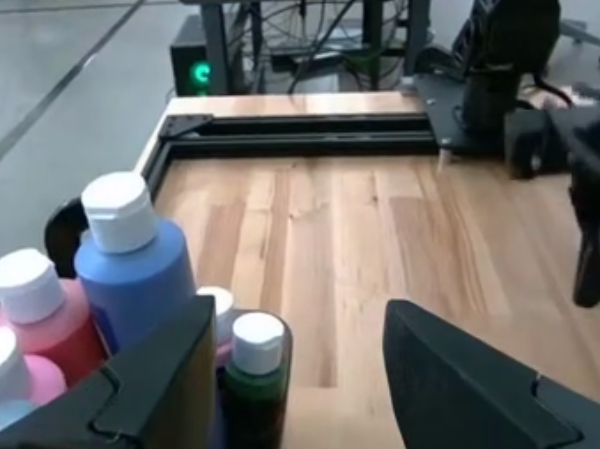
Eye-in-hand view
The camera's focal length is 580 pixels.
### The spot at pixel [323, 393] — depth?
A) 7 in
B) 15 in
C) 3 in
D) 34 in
B

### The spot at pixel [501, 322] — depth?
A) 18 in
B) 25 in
A

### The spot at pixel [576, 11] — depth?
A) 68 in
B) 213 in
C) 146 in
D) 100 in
C

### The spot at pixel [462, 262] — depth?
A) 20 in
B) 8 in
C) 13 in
A

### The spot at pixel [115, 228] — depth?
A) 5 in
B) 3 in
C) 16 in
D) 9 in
D

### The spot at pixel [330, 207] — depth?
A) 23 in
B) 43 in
A

